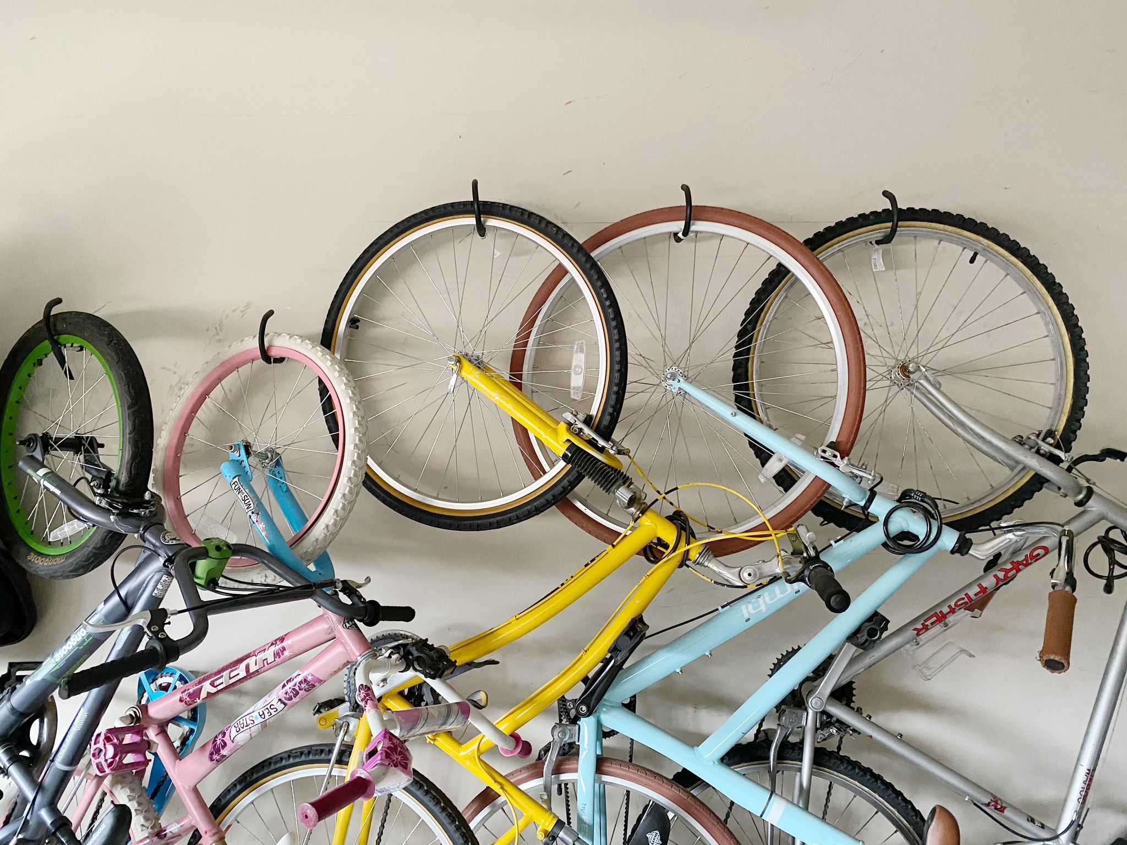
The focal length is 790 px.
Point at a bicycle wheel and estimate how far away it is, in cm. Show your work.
Pixel: (702, 352)
Edges: (716, 209), (719, 551)
Apparent size = sqrt((719 - 716)^2 + (551 - 209)^2) = 342 px
Physical size ≈ 67.6 cm
Depth = focal length * physical size / apparent size = 790 * 67.6 / 342 = 156.2 cm
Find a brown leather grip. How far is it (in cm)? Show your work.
Pixel: (1059, 631)
Edges: (1052, 671), (1063, 590)
Apparent size = sqrt((1063 - 1052)^2 + (671 - 590)^2) = 82 px
Physical size ≈ 12.2 cm
Depth = focal length * physical size / apparent size = 790 * 12.2 / 82 = 117.5 cm
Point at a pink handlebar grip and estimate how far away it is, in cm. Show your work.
Pixel: (336, 799)
Edges: (299, 820), (371, 779)
Apparent size = sqrt((371 - 299)^2 + (820 - 779)^2) = 83 px
Physical size ≈ 9.8 cm
Depth = focal length * physical size / apparent size = 790 * 9.8 / 83 = 93.3 cm
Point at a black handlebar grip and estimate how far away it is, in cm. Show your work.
Pixel: (110, 671)
Edges: (59, 690), (171, 654)
Apparent size = sqrt((171 - 59)^2 + (690 - 654)^2) = 118 px
Physical size ≈ 15.5 cm
Depth = focal length * physical size / apparent size = 790 * 15.5 / 118 = 103.8 cm
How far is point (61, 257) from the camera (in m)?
1.640
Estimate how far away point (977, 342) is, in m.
1.568
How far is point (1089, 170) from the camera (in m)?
1.570
